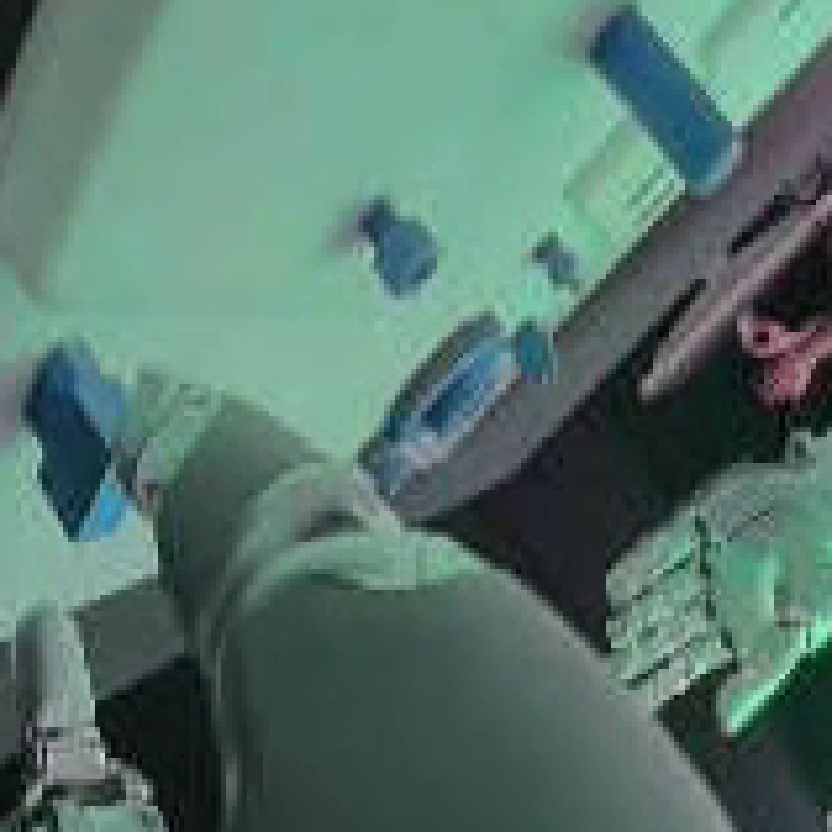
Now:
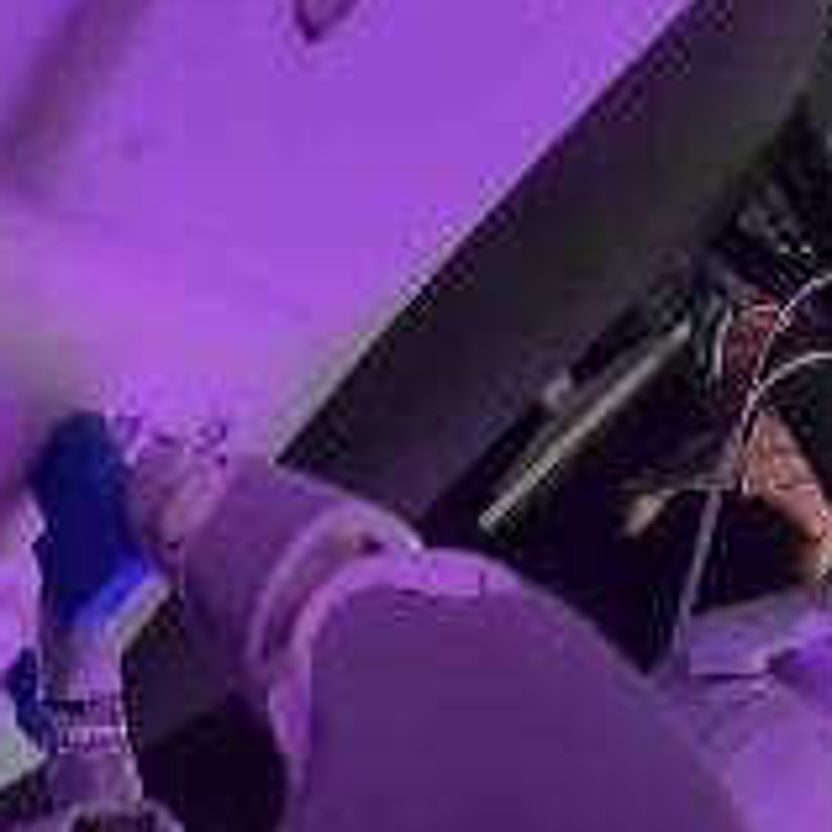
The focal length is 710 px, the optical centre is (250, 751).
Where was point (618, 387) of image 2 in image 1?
[769, 257]
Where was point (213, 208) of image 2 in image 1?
[721, 82]
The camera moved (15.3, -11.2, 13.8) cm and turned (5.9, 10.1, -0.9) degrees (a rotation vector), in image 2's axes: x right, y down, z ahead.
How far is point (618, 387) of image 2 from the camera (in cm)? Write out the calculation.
Match in image 1: (769, 257)
Lens distortion: too large to triangulate
Estimated depth ≈ 128.1 cm
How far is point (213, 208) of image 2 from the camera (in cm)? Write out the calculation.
Match in image 1: (721, 82)
Lens distortion: too large to triangulate
Estimated depth ≈ 10.3 cm
